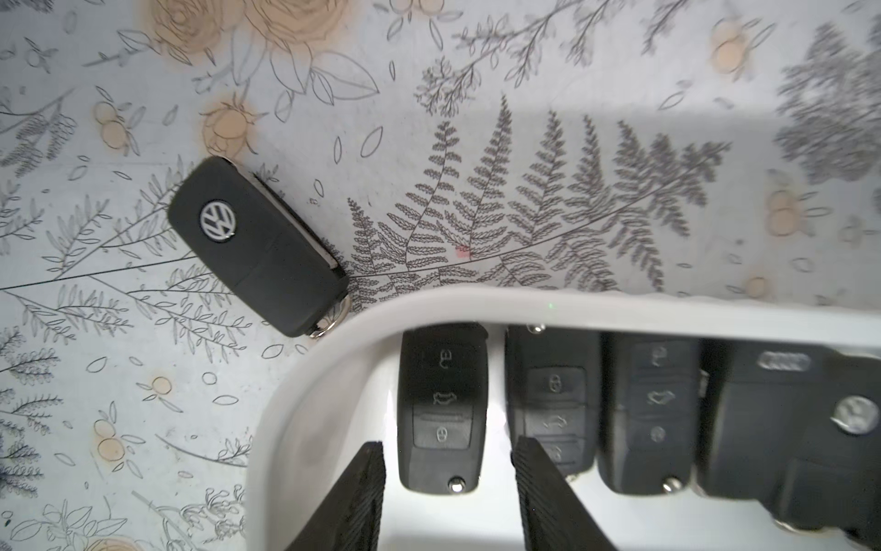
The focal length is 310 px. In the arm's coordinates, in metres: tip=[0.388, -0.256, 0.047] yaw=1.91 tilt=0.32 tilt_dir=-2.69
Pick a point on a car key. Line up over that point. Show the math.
Car key: pixel (442, 411)
Spot straight below the gripper: (447, 419)
Error right in the picture ~ -0.001 m
Error up in the picture ~ 0.003 m
Picture right, in the arm's axes = (cos(yaw), sin(yaw)) = (cos(1.91), sin(1.91)) = (-0.333, 0.943)
Picture up, in the arm's axes = (-sin(yaw), cos(yaw)) = (-0.943, -0.333)
Move = error right * picture right + error up * picture up = -0.001 * (-0.333, 0.943) + 0.003 * (-0.943, -0.333) = (-0.002, -0.002) m
New position = tip + move = (0.388, -0.256) + (-0.002, -0.002) = (0.386, -0.258) m
Length of the move = sqrt((-0.002)**2 + (-0.002)**2) = 0.003 m
Lined up to begin with (within 0.02 m)? 0.003 < 0.02, so yes
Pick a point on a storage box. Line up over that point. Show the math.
Storage box: pixel (305, 381)
Spot straight below the gripper: (447, 419)
Error right in the picture ~ -0.027 m
Error up in the picture ~ 0.036 m
Picture right, in the arm's axes = (cos(yaw), sin(yaw)) = (cos(1.91), sin(1.91)) = (-0.333, 0.943)
Picture up, in the arm's axes = (-sin(yaw), cos(yaw)) = (-0.943, -0.333)
Move = error right * picture right + error up * picture up = -0.027 * (-0.333, 0.943) + 0.036 * (-0.943, -0.333) = (-0.025, -0.037) m
New position = tip + move = (0.388, -0.256) + (-0.025, -0.037) = (0.363, -0.293) m
Length of the move = sqrt((-0.025)**2 + (-0.037)**2) = 0.045 m
Lined up to begin with (within 0.02 m)? 0.045 >= 0.02, so no
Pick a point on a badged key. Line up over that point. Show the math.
Badged key: pixel (258, 246)
Spot straight below the gripper: (447, 419)
Error right in the picture ~ -0.065 m
Error up in the picture ~ 0.058 m
Picture right, in the arm's axes = (cos(yaw), sin(yaw)) = (cos(1.91), sin(1.91)) = (-0.333, 0.943)
Picture up, in the arm's axes = (-sin(yaw), cos(yaw)) = (-0.943, -0.333)
Move = error right * picture right + error up * picture up = -0.065 * (-0.333, 0.943) + 0.058 * (-0.943, -0.333) = (-0.033, -0.081) m
New position = tip + move = (0.388, -0.256) + (-0.033, -0.081) = (0.355, -0.337) m
Length of the move = sqrt((-0.033)**2 + (-0.081)**2) = 0.087 m
Lined up to begin with (within 0.02 m)? 0.087 >= 0.02, so no
